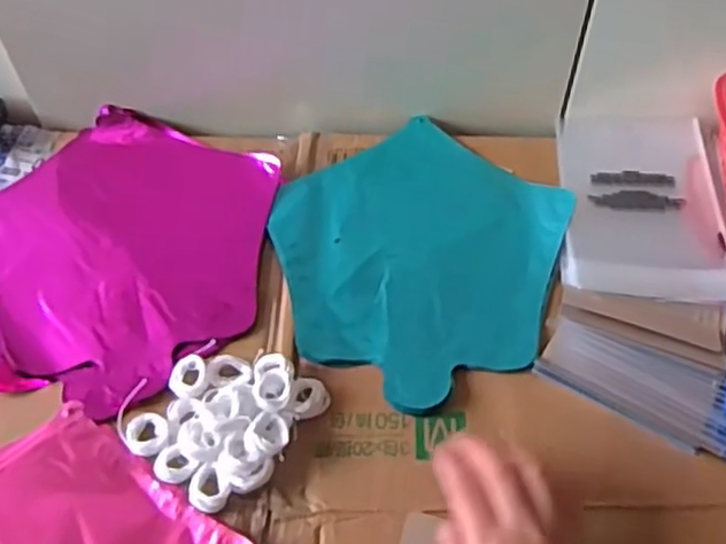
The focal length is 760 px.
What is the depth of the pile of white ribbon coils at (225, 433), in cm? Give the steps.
Opposite edges: (278, 353), (169, 485)
True span ≈ 10.8 cm
Apparent span = √((278 − 169)² + (485 − 353)²) = 171 px
Distance = focal length × true span / apparent span = 760 × 10.8 / 171 = 48.0 cm
